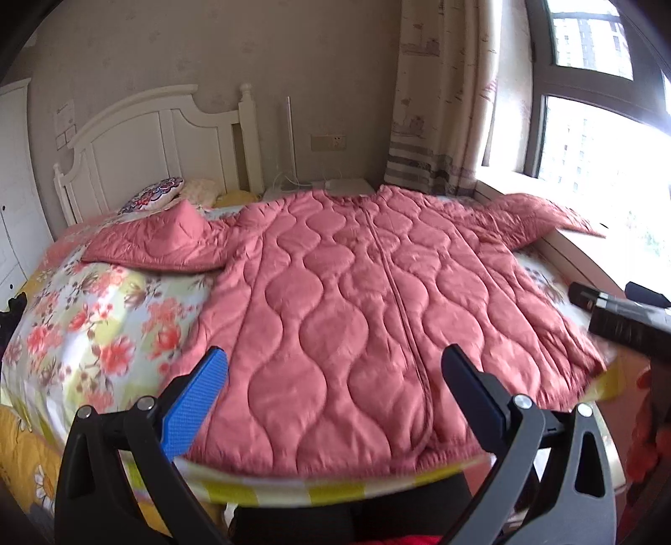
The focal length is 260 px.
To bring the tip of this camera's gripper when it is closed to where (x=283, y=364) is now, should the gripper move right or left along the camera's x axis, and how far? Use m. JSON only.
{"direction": "left", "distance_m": 0.051}

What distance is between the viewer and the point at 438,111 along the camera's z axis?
2.369ft

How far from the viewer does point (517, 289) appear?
0.328 m

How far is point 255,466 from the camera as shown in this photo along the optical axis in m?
0.171

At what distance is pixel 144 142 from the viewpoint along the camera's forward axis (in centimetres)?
100.6

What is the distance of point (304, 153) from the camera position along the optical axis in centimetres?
123.5

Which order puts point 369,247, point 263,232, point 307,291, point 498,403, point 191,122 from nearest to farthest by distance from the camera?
point 498,403
point 307,291
point 369,247
point 263,232
point 191,122

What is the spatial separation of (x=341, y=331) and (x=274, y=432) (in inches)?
5.28

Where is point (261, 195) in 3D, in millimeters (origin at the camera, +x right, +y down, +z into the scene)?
(-370, -412, 1246)

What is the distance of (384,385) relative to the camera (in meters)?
0.228

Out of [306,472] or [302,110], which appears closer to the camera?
[306,472]

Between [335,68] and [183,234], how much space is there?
112.7 centimetres

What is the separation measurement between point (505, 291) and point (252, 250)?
1.348 feet

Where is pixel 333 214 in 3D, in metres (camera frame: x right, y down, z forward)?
(-0.001, -0.134, 0.550)

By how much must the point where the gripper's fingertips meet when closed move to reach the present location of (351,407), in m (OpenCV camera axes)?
(0.017, 0.084, 0.083)

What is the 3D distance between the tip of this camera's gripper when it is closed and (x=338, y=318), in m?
0.174

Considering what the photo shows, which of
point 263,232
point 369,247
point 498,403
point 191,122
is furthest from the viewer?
point 191,122

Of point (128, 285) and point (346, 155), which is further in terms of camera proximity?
point (346, 155)

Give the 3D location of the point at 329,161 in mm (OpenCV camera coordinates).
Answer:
(-20, -605, 1271)

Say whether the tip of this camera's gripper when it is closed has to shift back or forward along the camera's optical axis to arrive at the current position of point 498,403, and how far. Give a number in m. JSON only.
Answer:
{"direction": "back", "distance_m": 0.066}

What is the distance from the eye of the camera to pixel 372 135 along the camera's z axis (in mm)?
1204

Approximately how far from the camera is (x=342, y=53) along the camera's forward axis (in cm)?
92.8

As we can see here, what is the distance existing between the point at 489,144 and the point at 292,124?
0.923m

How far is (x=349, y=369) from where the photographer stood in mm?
247

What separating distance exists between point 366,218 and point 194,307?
14.51 inches

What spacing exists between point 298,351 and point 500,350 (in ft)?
0.760

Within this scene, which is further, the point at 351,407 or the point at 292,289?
the point at 292,289
